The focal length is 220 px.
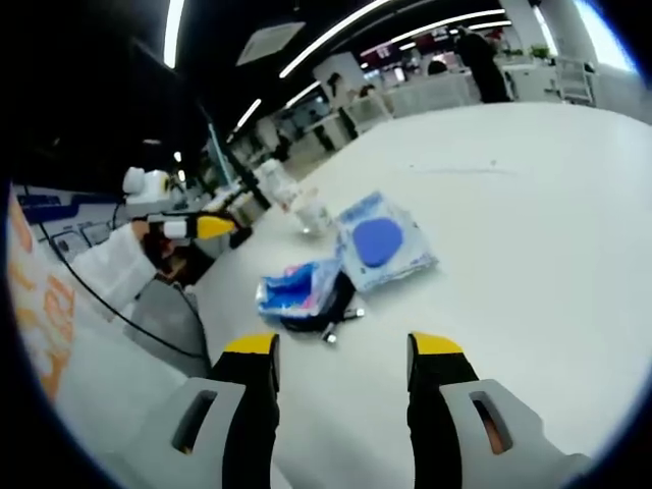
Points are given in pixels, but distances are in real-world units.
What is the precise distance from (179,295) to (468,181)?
0.741m

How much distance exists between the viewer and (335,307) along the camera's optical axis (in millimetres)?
254

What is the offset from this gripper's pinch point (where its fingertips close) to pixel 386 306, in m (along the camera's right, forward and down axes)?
(0.047, 0.113, 0.024)

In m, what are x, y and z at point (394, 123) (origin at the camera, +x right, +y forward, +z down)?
(0.278, 0.909, -0.556)

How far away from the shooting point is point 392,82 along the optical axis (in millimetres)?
2903

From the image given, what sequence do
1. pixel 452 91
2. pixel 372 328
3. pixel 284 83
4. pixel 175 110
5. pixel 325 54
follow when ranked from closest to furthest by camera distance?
pixel 372 328, pixel 452 91, pixel 175 110, pixel 325 54, pixel 284 83

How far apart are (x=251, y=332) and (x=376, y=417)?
248mm

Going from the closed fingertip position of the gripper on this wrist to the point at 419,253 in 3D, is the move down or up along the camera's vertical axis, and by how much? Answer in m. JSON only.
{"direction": "up", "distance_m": 0.038}

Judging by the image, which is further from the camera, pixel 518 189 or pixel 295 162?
pixel 295 162

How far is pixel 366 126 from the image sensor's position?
7.847 ft

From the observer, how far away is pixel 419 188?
1.280ft

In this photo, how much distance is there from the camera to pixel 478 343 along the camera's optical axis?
0.150 m

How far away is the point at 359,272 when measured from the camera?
0.290m

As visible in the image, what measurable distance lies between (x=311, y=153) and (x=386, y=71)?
7.313 ft

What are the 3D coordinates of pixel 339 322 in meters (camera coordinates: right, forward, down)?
(0.003, 0.254, 0.103)

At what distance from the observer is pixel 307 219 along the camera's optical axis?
40.6 centimetres

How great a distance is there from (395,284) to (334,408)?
6.42 inches

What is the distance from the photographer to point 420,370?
6.8cm

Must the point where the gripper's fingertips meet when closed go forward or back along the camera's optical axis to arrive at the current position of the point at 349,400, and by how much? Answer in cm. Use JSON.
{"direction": "forward", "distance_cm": 4.1}

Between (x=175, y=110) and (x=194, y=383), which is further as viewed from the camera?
(x=175, y=110)

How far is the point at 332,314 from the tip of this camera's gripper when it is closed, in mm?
126

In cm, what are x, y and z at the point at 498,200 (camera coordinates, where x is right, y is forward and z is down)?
(24.7, 25.8, -5.9)

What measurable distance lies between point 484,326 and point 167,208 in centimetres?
44.4

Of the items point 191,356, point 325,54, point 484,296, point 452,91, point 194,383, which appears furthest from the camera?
point 325,54

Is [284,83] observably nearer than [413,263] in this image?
No

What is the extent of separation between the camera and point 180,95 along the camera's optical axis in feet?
8.190

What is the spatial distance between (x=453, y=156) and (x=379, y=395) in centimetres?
48.1
